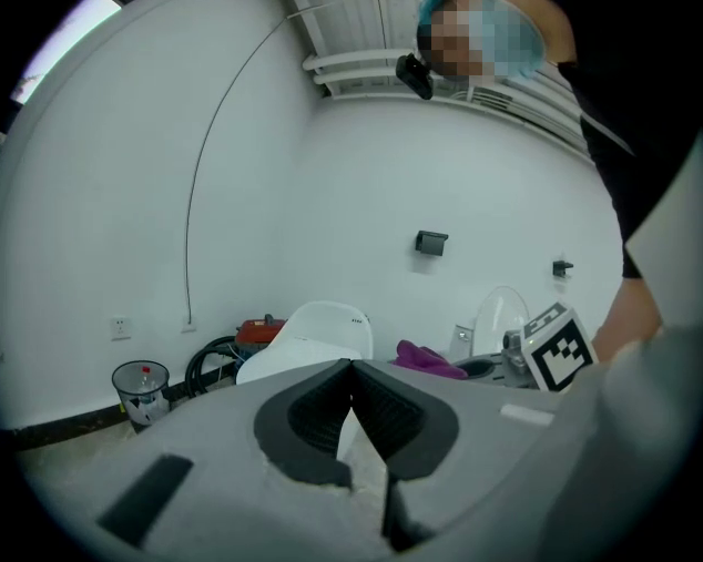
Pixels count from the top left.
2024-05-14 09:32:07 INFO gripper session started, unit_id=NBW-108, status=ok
Between the surface at (471,224) and the toilet near (307,337), how far is it? No need to be exact. -> 1.19 metres
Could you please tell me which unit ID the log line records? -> NBW-108
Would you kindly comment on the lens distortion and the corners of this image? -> The view has strong fisheye distortion, with dark corners around the edge.
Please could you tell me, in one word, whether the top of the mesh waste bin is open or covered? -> Open
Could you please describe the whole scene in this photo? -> A wide-angle gripper camera looks across a plain room with white walls, where a white chair, a mesh waste bin, a bunched purple cloth and an upright pale oval lid can be seen. On the right, a person in dark clothing with a face mask leans in near a white cube bearing a black-and-white marker. Pipes run along the ceiling, and dark gripper fingers fill the lower middle of the view.
